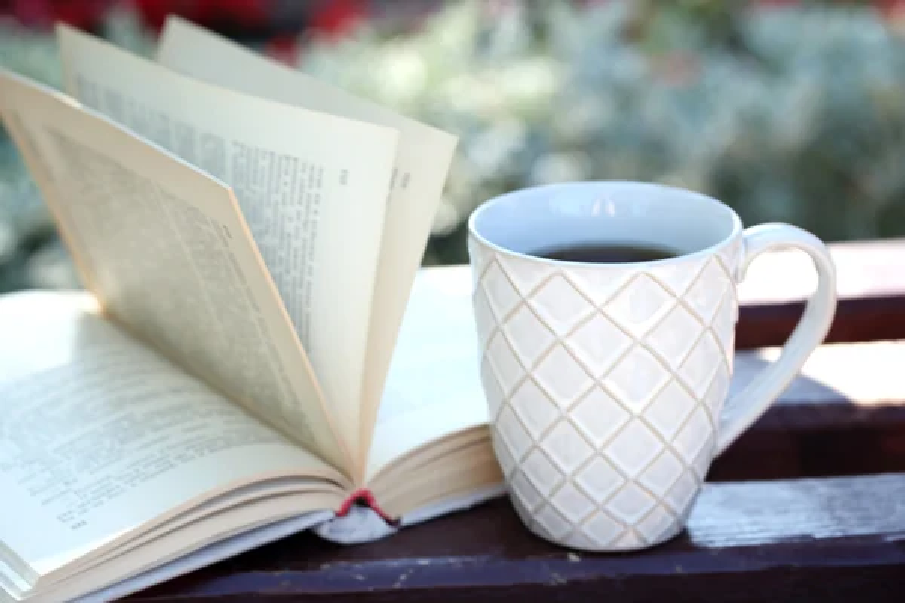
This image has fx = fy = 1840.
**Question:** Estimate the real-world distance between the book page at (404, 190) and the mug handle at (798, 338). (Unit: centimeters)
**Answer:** 14.3 cm

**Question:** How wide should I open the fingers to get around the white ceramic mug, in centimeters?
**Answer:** 10.3 cm

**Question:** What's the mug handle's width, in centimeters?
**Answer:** 3.5 cm

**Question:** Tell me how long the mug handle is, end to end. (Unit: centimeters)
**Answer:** 8.0 cm

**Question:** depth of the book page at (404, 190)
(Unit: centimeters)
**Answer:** 61.1 cm

